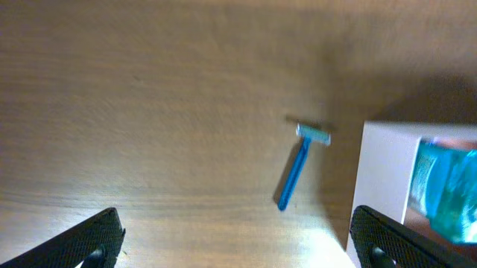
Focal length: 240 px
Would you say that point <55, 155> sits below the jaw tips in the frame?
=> No
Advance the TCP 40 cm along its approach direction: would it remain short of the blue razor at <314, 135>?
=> No
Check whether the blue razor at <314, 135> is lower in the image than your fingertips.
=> No
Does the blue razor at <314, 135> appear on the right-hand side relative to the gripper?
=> Yes
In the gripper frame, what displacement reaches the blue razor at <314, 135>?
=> 9.1 cm right, 5.7 cm down and 19.2 cm forward
